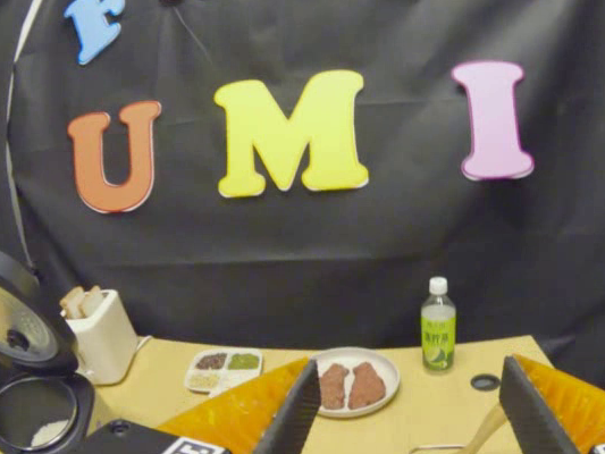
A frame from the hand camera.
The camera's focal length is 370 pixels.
Estimate how far from the lens the spot at [233, 82] is.
[1] 78.3 centimetres
[2] 132.5 centimetres
[1] 78.3 centimetres
Verify: the spot at [536, 170] has smaller depth from the camera than the spot at [128, 87].
[1] No
[2] Yes
[2] Yes
How far away does the spot at [394, 156] sit from the point where this was shot?
[1] 37.4 centimetres
[2] 76.0 centimetres
[2] 76.0 centimetres
Judge whether the spot at [336, 308] lies more than 200 centimetres away from the camera.
[1] No
[2] Yes
[1] No
Tell me the distance from the camera to the spot at [135, 74].
[1] 79.3 centimetres
[2] 131.7 centimetres
[1] 79.3 centimetres
Along the viewing direction, how far away is the spot at [343, 76]?
[1] 136.6 centimetres
[2] 41.2 centimetres
[3] 248.6 centimetres
[4] 75.0 centimetres
[4] 75.0 centimetres
Calculate the distance from the spot at [233, 82] to the spot at [343, 76].
[1] 228.5 centimetres
[2] 25.7 centimetres
[3] 53.3 centimetres
[4] 110.3 centimetres
[2] 25.7 centimetres
